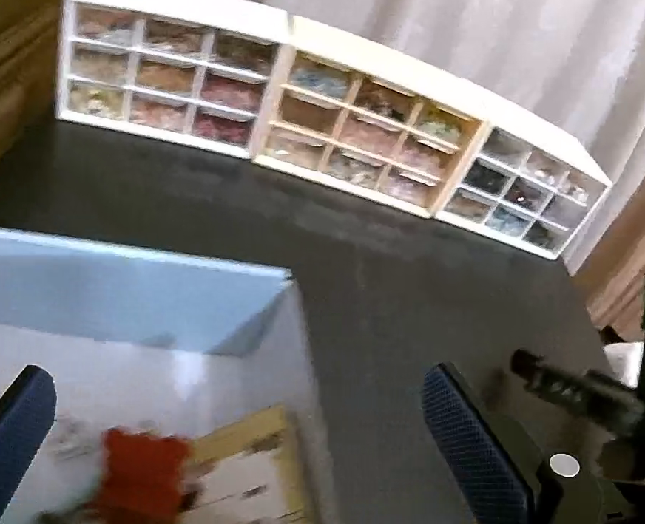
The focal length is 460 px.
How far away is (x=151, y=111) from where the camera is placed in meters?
0.354

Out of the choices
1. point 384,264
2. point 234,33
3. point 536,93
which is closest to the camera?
point 234,33

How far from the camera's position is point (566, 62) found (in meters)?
0.838

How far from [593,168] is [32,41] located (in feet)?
2.263

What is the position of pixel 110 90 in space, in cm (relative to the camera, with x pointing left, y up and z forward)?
(17.4, 14.5, 33.3)

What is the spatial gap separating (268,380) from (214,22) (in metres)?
0.261

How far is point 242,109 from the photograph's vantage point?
362 mm

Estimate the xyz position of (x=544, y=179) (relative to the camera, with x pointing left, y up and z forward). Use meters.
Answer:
(-0.230, 0.079, 0.422)

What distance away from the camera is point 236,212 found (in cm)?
33.8

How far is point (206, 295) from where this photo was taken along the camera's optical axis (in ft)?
0.703

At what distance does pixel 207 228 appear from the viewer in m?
0.314

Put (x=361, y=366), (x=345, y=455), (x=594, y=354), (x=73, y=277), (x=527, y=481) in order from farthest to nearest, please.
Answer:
1. (x=594, y=354)
2. (x=361, y=366)
3. (x=345, y=455)
4. (x=73, y=277)
5. (x=527, y=481)

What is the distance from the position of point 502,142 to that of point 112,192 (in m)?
0.337

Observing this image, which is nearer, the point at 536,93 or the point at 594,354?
the point at 594,354

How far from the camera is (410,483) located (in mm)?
233

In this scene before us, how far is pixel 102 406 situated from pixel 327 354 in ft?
0.447

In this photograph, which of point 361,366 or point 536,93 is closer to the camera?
point 361,366

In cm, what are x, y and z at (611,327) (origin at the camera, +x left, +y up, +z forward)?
(-107.0, -24.0, 141.2)

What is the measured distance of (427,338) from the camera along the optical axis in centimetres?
32.0

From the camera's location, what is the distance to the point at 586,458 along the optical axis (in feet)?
0.965

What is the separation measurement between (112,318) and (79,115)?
0.229m

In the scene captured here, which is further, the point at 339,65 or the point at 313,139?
the point at 313,139

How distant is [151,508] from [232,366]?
0.102 m
